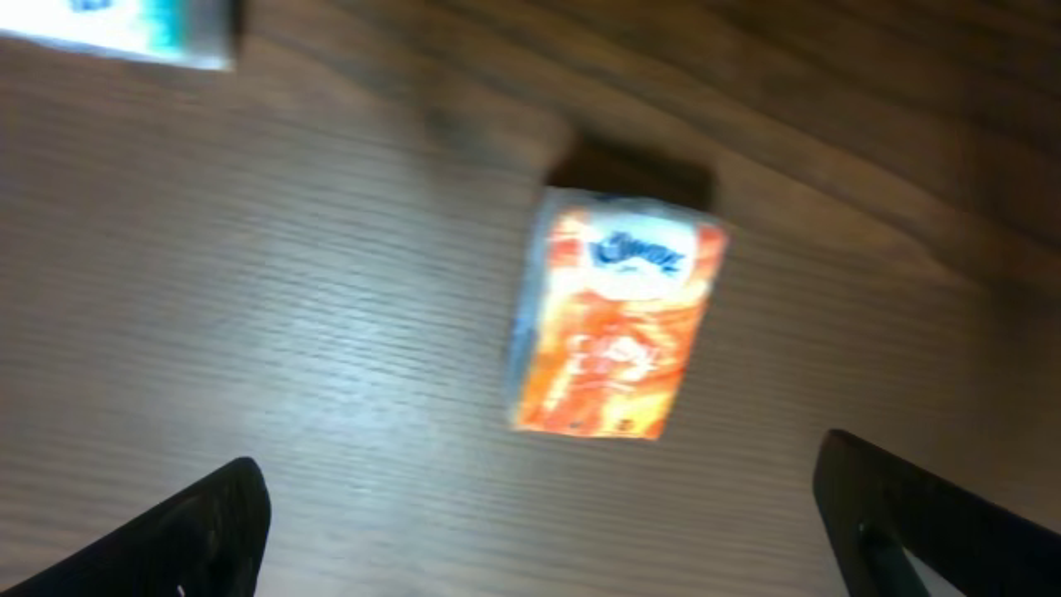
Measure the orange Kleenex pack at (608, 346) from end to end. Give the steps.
Actual size ~ 7.7 cm
Edges: (590, 436), (638, 197)
Apparent size = sqrt((638 - 590)**2 + (436 - 197)**2) = 244 px
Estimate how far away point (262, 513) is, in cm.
9.5
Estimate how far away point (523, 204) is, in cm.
17.0
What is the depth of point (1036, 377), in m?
0.216
